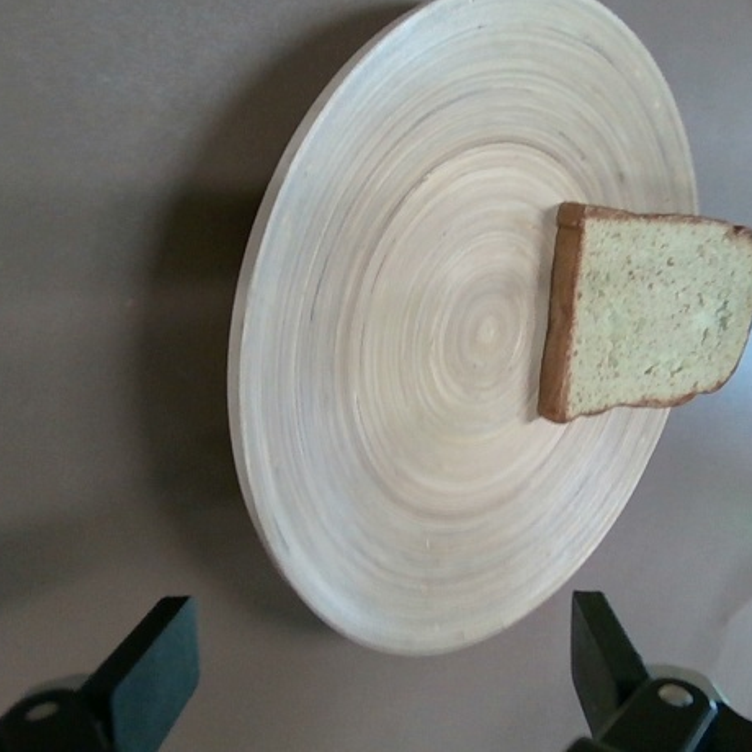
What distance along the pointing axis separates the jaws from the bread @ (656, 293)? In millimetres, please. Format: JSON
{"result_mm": 190}
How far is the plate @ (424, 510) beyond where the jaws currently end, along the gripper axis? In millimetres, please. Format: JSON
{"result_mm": 136}
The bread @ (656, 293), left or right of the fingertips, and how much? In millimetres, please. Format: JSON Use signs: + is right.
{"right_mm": 135}
